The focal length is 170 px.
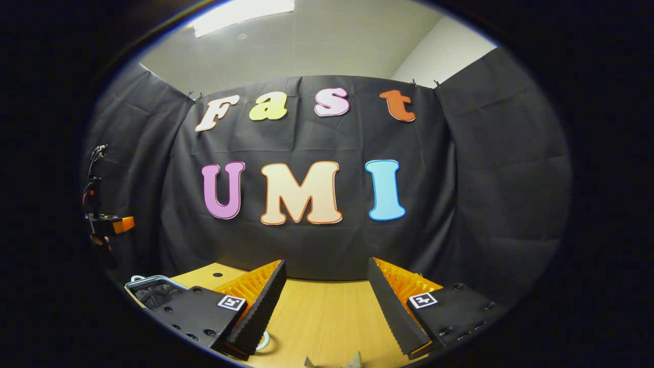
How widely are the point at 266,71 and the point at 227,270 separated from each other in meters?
2.555

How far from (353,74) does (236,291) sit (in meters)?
2.644

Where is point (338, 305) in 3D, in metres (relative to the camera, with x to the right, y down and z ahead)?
(0.040, 0.504, 0.448)

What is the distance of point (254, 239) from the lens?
2.088ft

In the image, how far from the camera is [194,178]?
26.44 inches

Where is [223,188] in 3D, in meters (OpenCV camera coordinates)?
(-0.487, 0.021, 0.666)

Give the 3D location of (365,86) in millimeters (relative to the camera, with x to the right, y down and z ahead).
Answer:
(228, -661, 800)

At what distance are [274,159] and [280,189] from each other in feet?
0.519

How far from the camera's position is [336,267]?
634 mm

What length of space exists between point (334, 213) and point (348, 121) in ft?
1.635

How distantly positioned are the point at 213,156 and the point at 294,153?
442 millimetres

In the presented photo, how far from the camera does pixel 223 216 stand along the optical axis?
2.096ft

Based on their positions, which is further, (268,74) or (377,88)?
(268,74)

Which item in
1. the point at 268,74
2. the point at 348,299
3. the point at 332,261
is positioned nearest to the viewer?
the point at 348,299

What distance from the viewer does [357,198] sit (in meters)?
0.677

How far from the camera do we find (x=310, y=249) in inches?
25.12

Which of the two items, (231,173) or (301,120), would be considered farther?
(301,120)

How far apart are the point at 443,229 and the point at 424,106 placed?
2.624 feet

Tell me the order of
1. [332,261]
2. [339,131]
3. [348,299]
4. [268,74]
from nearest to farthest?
[348,299]
[332,261]
[339,131]
[268,74]

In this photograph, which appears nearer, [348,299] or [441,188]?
[348,299]

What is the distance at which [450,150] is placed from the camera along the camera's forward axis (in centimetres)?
69.4

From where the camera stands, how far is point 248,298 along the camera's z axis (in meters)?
0.072

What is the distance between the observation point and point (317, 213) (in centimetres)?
65.8
